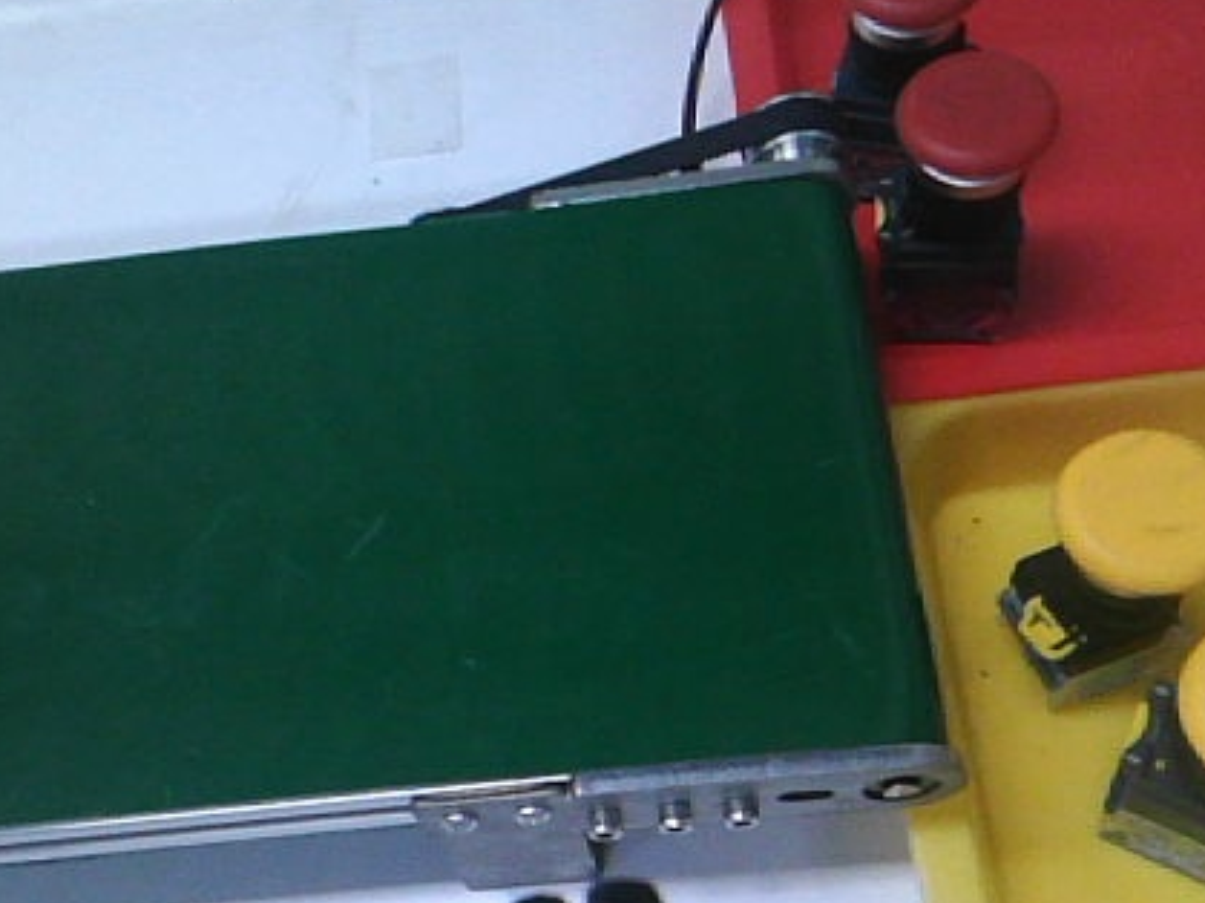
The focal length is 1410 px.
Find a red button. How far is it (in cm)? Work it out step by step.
Position in the image: (973, 116)
Edge pixels: (898, 116), (1056, 116)
Size in pixels = 1056 − 898 = 158 px
Real size ≈ 3.7 cm
Depth = focal length × real size / size in pixels = 1410 × 3.7 / 158 = 33.0 cm
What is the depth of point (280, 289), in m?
0.351
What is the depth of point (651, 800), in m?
0.292
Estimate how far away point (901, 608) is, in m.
0.302
